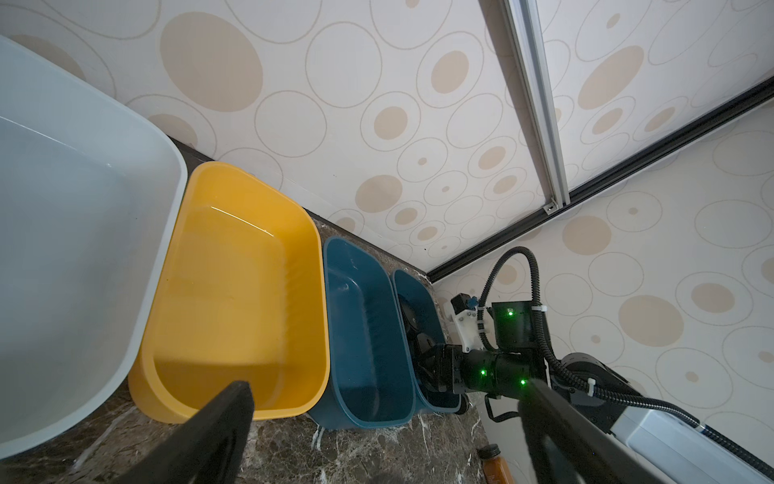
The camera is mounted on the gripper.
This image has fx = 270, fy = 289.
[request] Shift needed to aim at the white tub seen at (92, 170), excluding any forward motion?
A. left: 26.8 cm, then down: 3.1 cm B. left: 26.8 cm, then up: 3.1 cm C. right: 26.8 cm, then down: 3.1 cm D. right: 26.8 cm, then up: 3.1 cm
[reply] B
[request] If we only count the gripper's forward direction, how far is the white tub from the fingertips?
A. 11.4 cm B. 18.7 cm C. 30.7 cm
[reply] B
